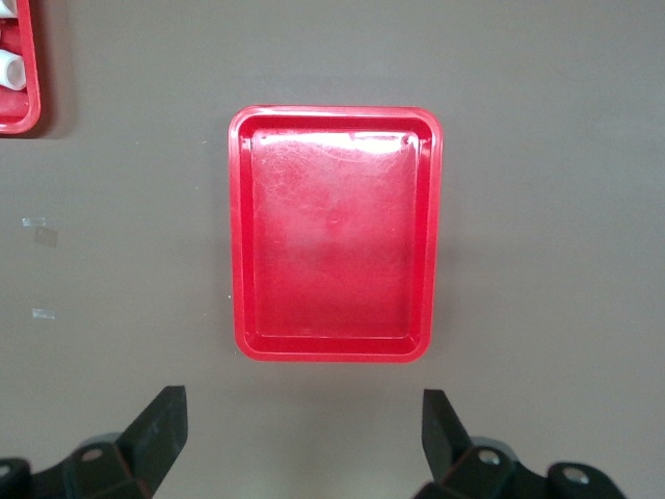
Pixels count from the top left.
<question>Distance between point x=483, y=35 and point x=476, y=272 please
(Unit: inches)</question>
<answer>Somewhere around 12.0 in.</answer>
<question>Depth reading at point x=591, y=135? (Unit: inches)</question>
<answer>Estimated at 20.5 in.</answer>
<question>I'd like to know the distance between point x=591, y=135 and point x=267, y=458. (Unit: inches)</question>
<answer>Around 25.4 in.</answer>
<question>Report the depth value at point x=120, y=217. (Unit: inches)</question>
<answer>21.3 in from the camera.</answer>
